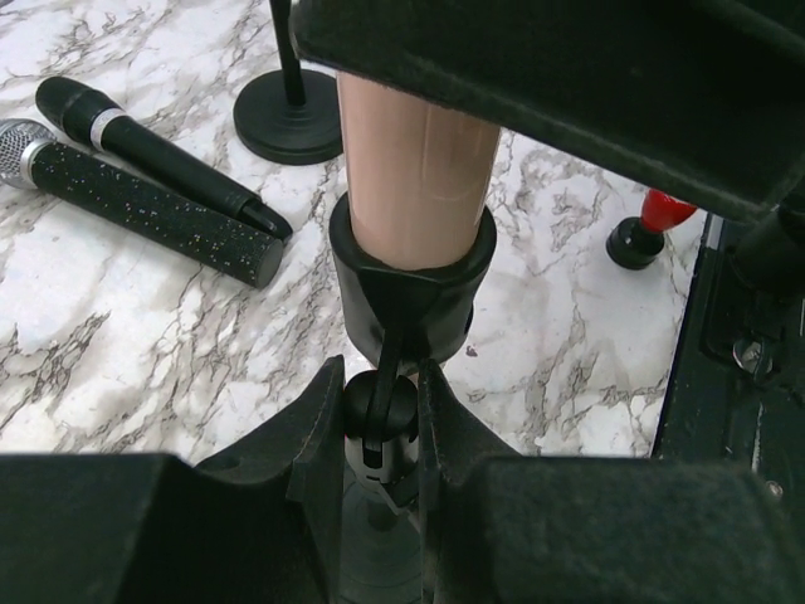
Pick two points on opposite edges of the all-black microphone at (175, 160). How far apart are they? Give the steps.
True size ≈ 21.8 cm
Edge pixels: (38, 90), (281, 215)
Size in the image = √((281 - 38)² + (215 - 90)²) = 273 px
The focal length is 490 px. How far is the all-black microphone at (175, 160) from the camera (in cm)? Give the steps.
Distance from the camera = focal length · true size / size in the image = 490 · 21.8 / 273 = 39.1 cm
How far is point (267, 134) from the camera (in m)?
0.420
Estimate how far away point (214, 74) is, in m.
0.471
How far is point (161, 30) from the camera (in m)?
0.495
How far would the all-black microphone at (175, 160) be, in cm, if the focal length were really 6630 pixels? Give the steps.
Distance from the camera = focal length · true size / size in the image = 6630 · 21.8 / 273 = 529.4 cm
